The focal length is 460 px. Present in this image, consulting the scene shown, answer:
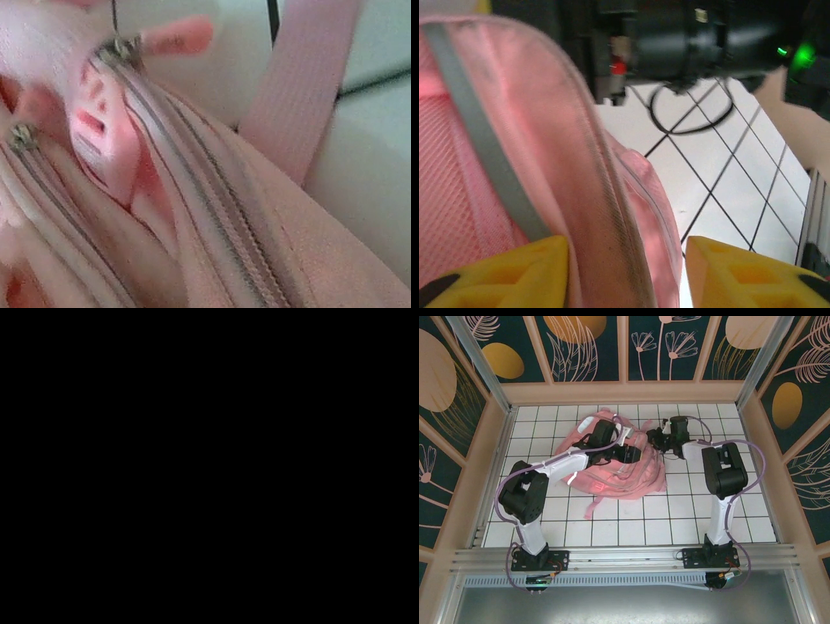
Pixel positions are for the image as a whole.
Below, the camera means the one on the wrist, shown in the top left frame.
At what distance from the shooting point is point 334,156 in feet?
0.43

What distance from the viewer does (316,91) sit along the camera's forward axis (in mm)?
137

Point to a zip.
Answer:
[106, 292]

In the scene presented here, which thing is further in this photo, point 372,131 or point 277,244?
point 372,131

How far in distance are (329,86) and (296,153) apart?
0.80 inches

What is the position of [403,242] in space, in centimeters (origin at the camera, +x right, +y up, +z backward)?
(4.7, -2.1, -11.3)

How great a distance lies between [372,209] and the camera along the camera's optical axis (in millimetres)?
120

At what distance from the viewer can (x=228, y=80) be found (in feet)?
0.53

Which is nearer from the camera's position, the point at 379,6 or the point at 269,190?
the point at 269,190

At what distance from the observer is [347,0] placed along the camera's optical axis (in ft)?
0.43

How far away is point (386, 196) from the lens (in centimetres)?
11.8

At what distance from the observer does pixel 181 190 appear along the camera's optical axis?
10.2 cm

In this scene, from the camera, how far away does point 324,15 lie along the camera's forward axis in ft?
0.45

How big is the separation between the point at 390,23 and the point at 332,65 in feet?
0.06

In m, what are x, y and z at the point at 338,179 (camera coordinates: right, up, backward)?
(0.036, -0.007, -0.129)

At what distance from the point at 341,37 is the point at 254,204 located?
0.198 feet

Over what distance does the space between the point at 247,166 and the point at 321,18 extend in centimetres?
5.8
